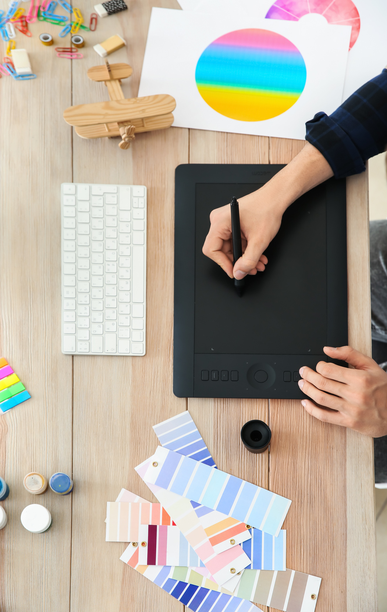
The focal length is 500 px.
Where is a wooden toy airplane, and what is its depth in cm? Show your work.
Position in the image: (119, 109)
Edge pixels: (67, 109), (172, 110)
Size in pixels = √((172 − 67)² + (110 − 109)²) = 105 px
Physical size ≈ 17.0 cm
Distance = focal length × physical size ÷ size in pixels = 500 × 17.0 ÷ 105 = 81.0 cm
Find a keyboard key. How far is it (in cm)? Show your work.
Position in the image: (138, 274)
Edge pixels: (138, 246), (138, 302)
Size in pixels = 302 − 246 = 56 px
Physical size ≈ 9.2 cm
Distance = focal length × physical size ÷ size in pixels = 500 × 9.2 ÷ 56 = 82.1 cm
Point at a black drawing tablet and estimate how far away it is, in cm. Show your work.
Position in the image: (269, 298)
Edge pixels: (243, 397), (272, 166)
Size in pixels = √((272 − 243)² + (397 − 166)²) = 233 px
Physical size ≈ 38.0 cm
Distance = focal length × physical size ÷ size in pixels = 500 × 38.0 ÷ 233 = 81.5 cm
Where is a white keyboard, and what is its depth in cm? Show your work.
Position in the image: (103, 269)
Edge pixels: (102, 185), (103, 354)
Size in pixels = √((103 − 102)² + (354 − 185)²) = 169 px
Physical size ≈ 28.1 cm
Distance = focal length × physical size ÷ size in pixels = 500 × 28.1 ÷ 169 = 83.1 cm
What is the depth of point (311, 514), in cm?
77.6
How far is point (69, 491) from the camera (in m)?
0.785
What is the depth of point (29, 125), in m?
0.854
